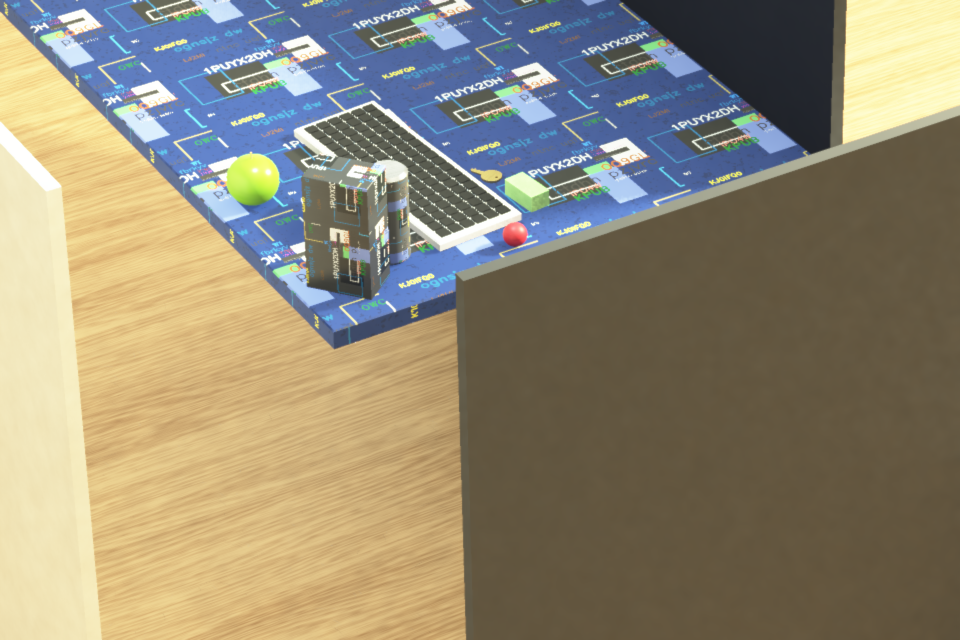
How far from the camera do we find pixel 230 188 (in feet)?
18.779

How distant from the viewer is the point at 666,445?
17.623ft

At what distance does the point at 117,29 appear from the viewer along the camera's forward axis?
614.6 centimetres

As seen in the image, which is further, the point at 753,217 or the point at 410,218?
the point at 410,218

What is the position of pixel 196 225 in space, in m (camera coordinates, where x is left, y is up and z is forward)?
(0.465, 0.155, 7.054)

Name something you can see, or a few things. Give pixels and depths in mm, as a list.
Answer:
- box (345, 226): 5502 mm
- block (527, 192): 5716 mm

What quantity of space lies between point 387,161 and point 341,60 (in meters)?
0.513

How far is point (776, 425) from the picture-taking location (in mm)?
5455

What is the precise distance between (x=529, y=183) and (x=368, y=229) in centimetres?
32.8

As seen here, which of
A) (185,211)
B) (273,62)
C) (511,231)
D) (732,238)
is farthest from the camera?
(185,211)

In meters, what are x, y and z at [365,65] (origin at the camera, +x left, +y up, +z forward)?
(0.161, 0.358, 6.047)

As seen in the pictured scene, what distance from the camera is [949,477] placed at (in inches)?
223.26

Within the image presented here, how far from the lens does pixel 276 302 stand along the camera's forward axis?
6.860 meters

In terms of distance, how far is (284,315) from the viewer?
6.828 metres

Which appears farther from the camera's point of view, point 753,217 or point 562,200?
point 562,200

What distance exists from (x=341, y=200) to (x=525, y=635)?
1.973 feet

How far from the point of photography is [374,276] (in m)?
5.544

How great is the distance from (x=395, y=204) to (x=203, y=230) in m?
1.517
